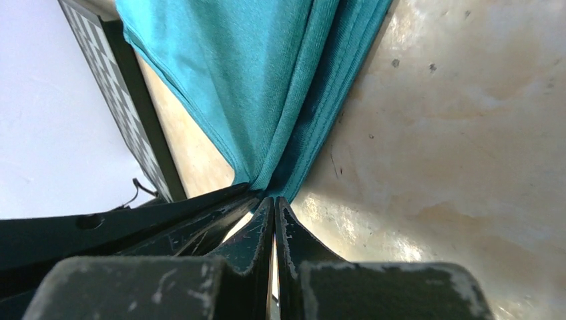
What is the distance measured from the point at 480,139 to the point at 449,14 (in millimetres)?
30

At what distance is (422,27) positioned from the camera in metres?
0.067

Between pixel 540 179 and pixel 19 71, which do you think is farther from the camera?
pixel 19 71

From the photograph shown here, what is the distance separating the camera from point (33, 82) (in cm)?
64.2

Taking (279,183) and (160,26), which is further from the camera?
(160,26)

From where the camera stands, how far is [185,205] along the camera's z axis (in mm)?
142

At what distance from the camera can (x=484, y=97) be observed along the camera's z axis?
0.064 m

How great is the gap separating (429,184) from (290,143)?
0.203ft

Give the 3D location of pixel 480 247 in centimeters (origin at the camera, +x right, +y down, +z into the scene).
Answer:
(5.6, 2.4, 8.0)

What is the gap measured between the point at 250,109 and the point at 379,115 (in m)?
0.068

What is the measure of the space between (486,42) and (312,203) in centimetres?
10.1

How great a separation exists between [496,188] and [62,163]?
2.891 ft

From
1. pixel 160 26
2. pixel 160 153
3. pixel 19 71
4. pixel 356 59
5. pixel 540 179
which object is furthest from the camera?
pixel 19 71

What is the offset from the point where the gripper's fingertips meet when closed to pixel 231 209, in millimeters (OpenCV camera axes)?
(-23, 5, 4)

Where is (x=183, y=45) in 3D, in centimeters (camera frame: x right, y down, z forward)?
(-6.5, -7.6, 18.5)

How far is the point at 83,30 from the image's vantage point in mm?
381

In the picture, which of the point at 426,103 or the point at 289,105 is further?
the point at 289,105

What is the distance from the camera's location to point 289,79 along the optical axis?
0.108 m

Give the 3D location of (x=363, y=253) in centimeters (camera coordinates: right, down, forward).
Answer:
(3.6, 4.1, 12.9)

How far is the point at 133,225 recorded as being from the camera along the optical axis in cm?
12.6

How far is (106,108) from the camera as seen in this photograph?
0.738m

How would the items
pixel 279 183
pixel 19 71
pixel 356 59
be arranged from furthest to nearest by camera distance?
pixel 19 71 > pixel 279 183 > pixel 356 59

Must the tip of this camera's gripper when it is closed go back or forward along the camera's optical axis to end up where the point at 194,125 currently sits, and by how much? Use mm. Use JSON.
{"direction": "forward", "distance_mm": 96}

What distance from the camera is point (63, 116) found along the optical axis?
0.689 metres

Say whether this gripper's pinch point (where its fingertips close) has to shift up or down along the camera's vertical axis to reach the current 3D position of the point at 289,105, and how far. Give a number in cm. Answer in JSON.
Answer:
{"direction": "up", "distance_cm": 4.2}

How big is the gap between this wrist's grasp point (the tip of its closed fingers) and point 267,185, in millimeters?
11

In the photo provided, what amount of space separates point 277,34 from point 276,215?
2.66 inches
